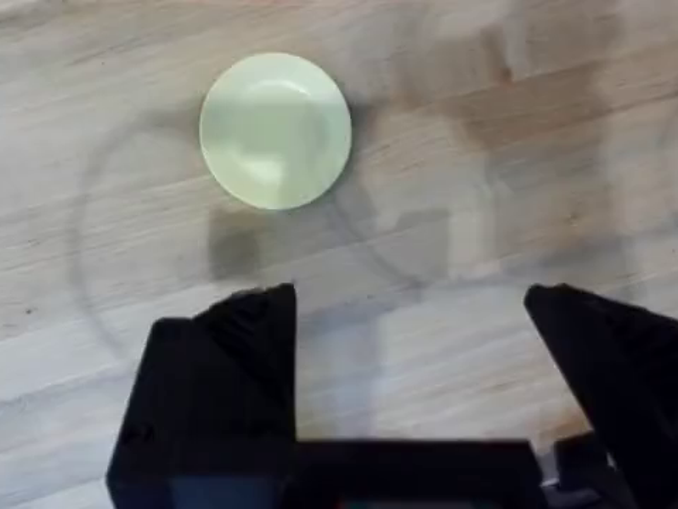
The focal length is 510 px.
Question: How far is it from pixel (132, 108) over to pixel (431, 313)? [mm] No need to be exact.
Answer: About 289 mm.

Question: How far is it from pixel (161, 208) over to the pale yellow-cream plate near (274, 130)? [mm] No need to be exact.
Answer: About 106 mm.

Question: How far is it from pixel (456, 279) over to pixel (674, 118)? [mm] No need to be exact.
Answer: About 222 mm.

